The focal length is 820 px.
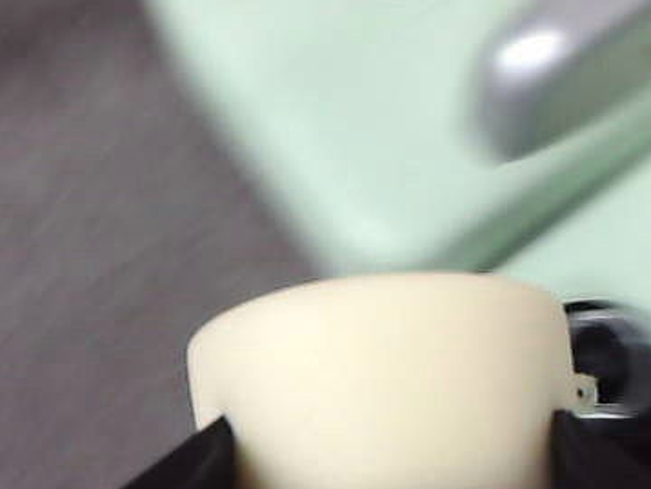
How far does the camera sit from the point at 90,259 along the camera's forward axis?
0.347 m

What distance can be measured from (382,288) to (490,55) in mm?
124

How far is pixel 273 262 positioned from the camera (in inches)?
13.13

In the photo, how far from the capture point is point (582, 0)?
0.684 feet

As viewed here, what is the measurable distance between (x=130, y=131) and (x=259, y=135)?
129 millimetres

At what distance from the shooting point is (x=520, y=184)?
237 mm

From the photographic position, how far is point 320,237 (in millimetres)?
247

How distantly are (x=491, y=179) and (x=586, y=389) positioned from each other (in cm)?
6.5

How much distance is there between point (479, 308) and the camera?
0.112 meters

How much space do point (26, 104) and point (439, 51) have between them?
0.214 m

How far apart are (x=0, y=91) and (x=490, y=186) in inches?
9.97

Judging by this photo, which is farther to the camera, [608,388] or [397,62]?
[397,62]

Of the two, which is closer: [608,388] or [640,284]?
[608,388]

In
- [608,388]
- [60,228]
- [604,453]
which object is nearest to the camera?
[604,453]

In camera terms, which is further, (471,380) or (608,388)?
(608,388)

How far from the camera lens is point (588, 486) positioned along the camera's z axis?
97mm

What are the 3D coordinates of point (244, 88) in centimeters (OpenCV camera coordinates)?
(-2.5, -5.0, 26.3)

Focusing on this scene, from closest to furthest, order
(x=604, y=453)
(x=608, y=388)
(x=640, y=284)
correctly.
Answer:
(x=604, y=453) < (x=608, y=388) < (x=640, y=284)

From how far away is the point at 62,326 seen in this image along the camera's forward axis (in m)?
0.338

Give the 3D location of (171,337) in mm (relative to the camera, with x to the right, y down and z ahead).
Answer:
(-60, 37, 329)

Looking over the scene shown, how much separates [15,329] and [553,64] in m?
0.239

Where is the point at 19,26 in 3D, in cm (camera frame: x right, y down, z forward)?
(-14.4, -10.3, 40.2)

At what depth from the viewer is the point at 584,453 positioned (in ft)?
0.338
